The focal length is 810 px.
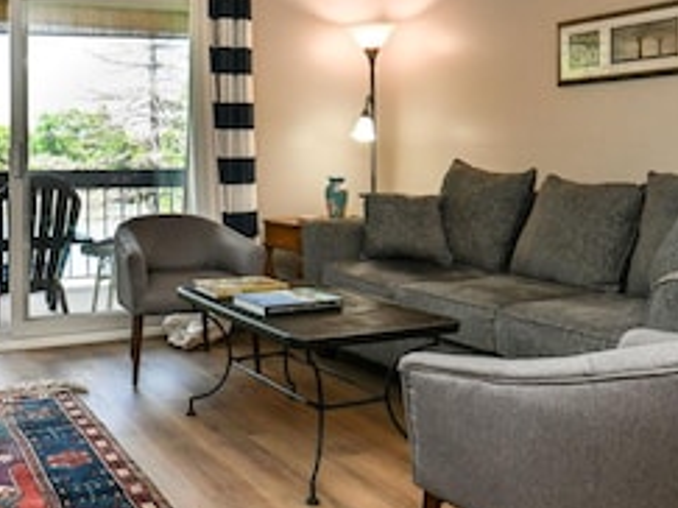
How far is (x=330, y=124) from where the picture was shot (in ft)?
16.5

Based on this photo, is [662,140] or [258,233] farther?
[258,233]

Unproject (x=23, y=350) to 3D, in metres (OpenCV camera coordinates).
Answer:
(-1.64, 0.49, 4.08)

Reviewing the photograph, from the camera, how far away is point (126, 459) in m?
2.70

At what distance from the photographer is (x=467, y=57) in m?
4.52

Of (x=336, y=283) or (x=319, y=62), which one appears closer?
(x=336, y=283)

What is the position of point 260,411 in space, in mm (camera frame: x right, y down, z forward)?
(-328, 599, 3269)

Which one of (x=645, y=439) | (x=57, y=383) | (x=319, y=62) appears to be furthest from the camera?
(x=319, y=62)

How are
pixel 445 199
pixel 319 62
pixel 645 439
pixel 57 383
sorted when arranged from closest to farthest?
pixel 645 439 < pixel 57 383 < pixel 445 199 < pixel 319 62

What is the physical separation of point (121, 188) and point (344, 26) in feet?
5.69

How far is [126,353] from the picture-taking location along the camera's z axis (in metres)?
4.14

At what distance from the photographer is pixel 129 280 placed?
353 centimetres

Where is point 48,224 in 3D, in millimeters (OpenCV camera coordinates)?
(-1562, -156, 4163)

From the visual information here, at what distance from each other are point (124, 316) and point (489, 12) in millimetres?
2601

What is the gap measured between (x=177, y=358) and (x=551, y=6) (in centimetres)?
251

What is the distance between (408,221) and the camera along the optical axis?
13.0 ft

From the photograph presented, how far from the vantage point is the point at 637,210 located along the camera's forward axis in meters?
3.39

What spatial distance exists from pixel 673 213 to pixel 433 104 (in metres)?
1.83

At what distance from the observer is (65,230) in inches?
166

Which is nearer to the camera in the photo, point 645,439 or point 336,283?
point 645,439

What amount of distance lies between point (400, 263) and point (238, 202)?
109cm

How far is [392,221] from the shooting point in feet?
13.0

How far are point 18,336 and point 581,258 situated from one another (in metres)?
2.77
